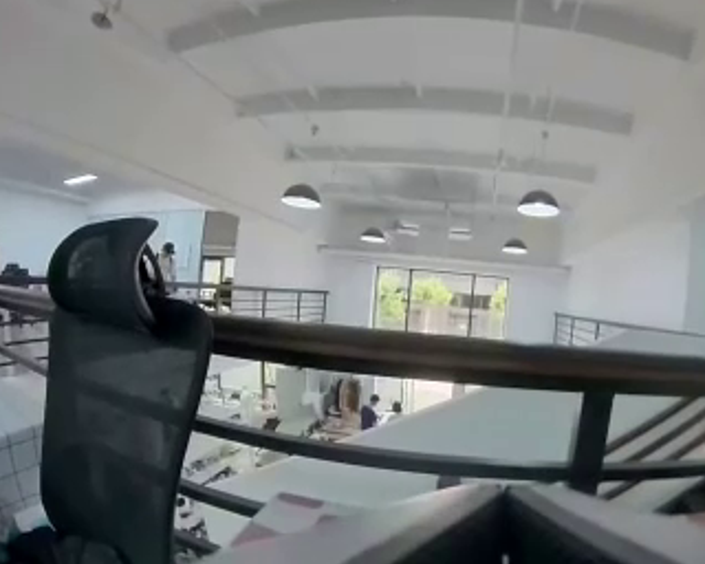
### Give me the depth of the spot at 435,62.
3.4 m

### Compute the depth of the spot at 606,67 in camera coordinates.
2.4 m

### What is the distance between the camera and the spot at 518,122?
3.8 m

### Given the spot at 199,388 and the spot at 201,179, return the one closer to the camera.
the spot at 199,388

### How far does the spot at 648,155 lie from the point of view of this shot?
2.7 m

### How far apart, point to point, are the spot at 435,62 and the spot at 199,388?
4.0 m

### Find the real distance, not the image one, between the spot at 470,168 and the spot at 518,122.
1.2 m

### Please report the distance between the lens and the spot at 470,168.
4.9 m

